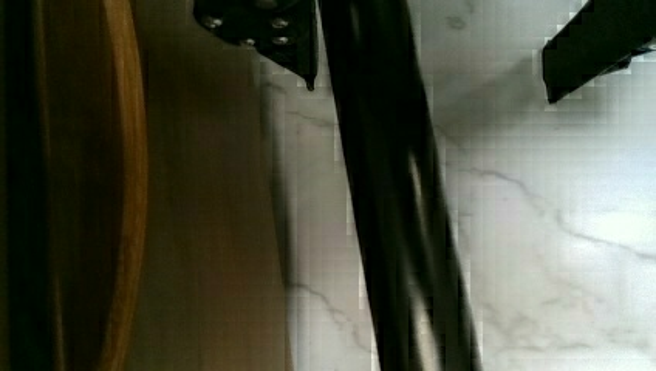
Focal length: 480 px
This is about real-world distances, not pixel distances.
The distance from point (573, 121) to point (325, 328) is 12.2 cm.
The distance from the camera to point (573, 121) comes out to 17.7 cm.
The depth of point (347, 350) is 18.6 cm.
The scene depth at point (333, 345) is 18.7 cm.
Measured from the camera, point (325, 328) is 18.9 cm away.
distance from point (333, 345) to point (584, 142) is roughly 12.1 cm
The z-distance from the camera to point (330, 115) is 19.9 cm.
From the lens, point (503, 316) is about 17.3 cm away.
